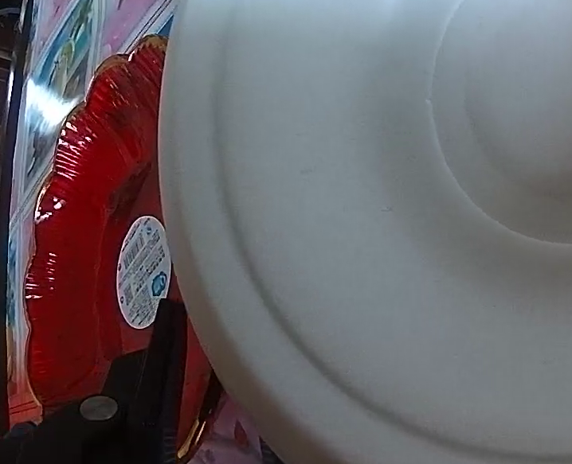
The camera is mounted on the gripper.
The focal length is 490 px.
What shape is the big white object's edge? Its edge is rounded, like part of a circle.
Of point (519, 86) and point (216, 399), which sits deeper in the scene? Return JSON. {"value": "point (216, 399)"}
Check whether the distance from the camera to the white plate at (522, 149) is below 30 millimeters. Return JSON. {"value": false}
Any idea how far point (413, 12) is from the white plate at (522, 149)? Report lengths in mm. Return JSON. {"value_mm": 36}
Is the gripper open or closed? It can't be told, because only part of the gripper is clearly visible.
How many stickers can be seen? There is one sticker visible.
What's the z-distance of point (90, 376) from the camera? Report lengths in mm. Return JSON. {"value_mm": 170}
